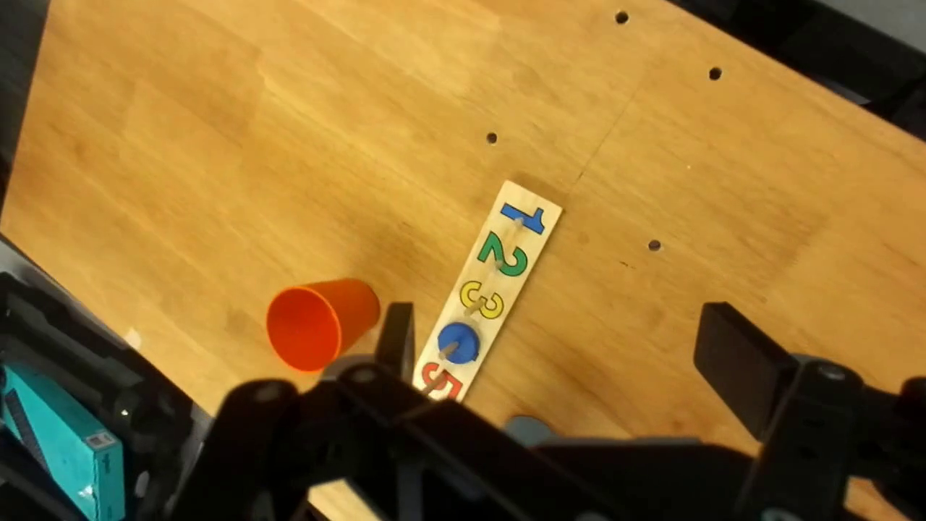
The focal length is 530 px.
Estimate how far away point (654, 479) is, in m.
0.086
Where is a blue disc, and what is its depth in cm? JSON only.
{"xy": [458, 333], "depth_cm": 47.2}
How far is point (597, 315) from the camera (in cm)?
44.5
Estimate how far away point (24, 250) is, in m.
0.683
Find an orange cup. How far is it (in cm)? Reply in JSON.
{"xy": [309, 317], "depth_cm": 51.0}
